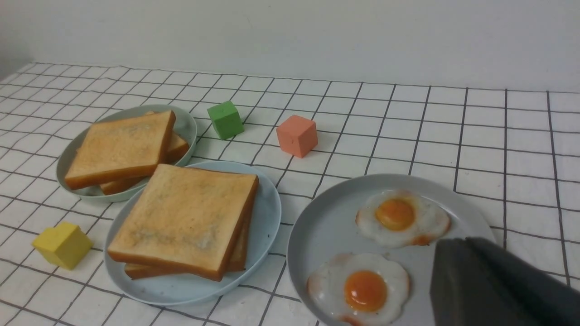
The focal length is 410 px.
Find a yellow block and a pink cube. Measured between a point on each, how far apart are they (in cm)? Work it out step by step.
Yellow block: pixel (63, 243), depth: about 42.9 cm
Pink cube: pixel (297, 129), depth: about 50.1 cm
Offset in the image plane: about 27.3 cm
Depth offset = 50.1 - 42.9 = 7.2 cm
Total distance = sqrt(offset in the image plane^2 + depth offset^2) = sqrt(27.3^2 + 7.2^2) = 28.2 cm
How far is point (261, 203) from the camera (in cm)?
46.4
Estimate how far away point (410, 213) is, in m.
0.409
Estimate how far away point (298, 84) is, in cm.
64.8
